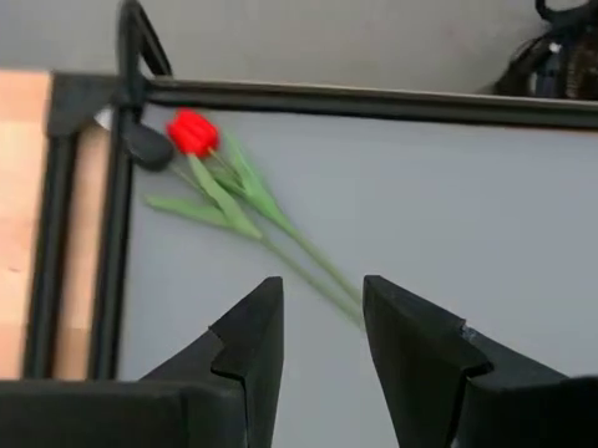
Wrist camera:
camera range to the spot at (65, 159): 34.3 centimetres.
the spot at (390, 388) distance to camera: 8.7 centimetres.
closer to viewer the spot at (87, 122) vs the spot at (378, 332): The spot at (378, 332).
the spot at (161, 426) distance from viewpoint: 3.6 centimetres.
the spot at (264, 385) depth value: 7.4 centimetres.
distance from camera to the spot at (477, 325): 36.1 centimetres.
